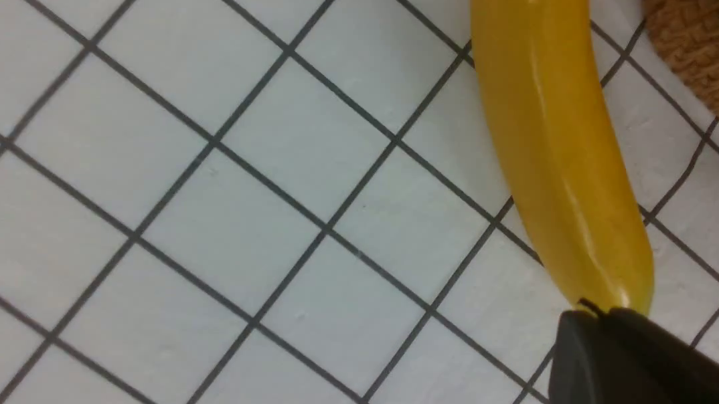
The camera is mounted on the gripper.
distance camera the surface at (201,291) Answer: 21.0 cm.
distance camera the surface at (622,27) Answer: 23.9 cm.
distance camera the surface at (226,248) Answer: 21.1 cm.
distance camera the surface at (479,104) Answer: 23.1 cm.
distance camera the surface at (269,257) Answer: 21.4 cm.
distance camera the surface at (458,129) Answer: 22.9 cm.
